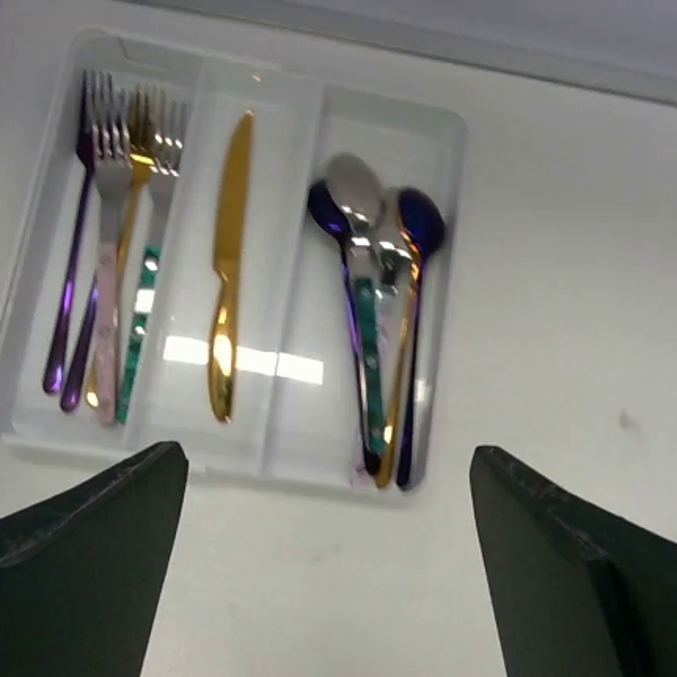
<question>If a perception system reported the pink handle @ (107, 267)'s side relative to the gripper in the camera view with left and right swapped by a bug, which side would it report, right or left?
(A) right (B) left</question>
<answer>A</answer>
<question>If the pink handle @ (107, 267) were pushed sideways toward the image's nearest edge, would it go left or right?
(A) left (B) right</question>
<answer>A</answer>
